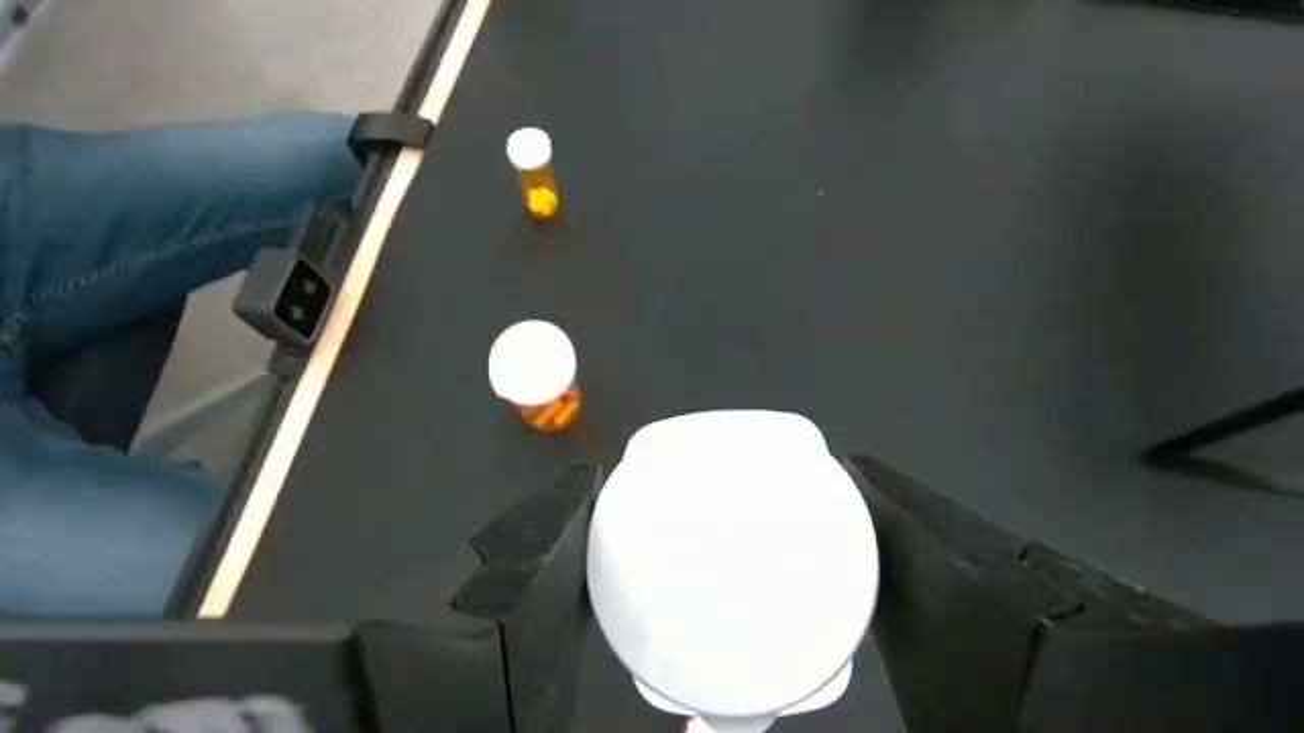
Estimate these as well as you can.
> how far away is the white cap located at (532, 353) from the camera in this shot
34.8 centimetres.
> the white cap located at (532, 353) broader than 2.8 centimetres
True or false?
True.
